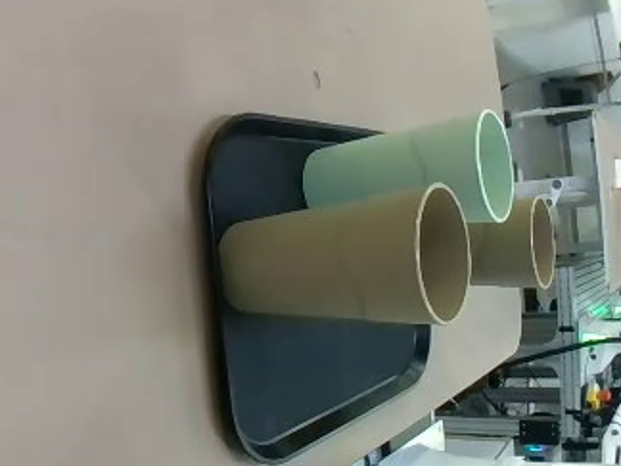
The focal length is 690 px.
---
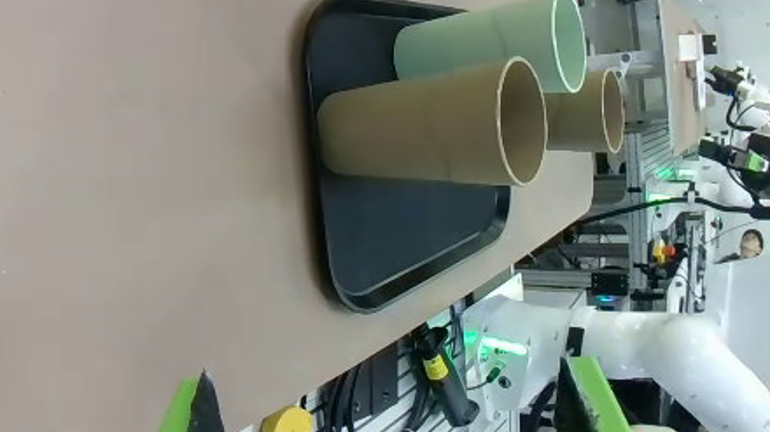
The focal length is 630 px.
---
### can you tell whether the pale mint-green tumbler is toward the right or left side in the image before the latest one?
Right.

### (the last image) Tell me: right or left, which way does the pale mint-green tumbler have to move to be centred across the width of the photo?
Left.

